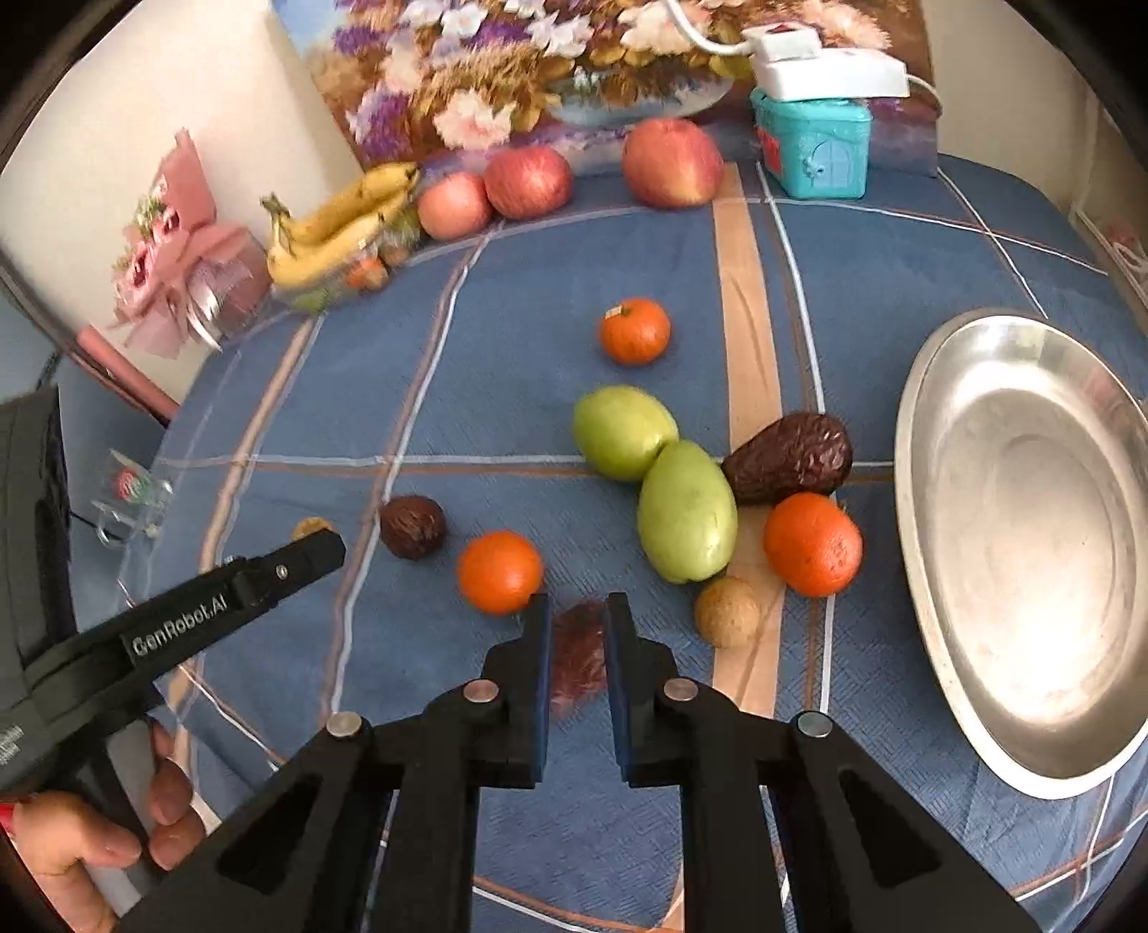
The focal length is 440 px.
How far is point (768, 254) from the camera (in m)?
0.23
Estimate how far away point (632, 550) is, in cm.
19.1
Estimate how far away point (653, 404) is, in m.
0.18
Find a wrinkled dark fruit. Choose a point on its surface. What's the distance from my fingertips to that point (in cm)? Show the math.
Where the fingertips would meet: at (576, 615), depth ≈ 12.9 cm
Wrinkled dark fruit: at (412, 522), depth ≈ 20.7 cm
Ahead = object depth - fingertip depth = 20.7 - 12.9 = 7.8 cm
Right of the fingertips ≈ -7.9 cm
Down from the fingertips ≈ -2.2 cm
Distance = sqrt(ahead^2 + right^2 + down^2) = sqrt(7.8^2 + (-7.9)^2 + (-2.2)^2) = 11.3 cm
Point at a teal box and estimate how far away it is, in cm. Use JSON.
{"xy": [831, 163], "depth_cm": 21.5}
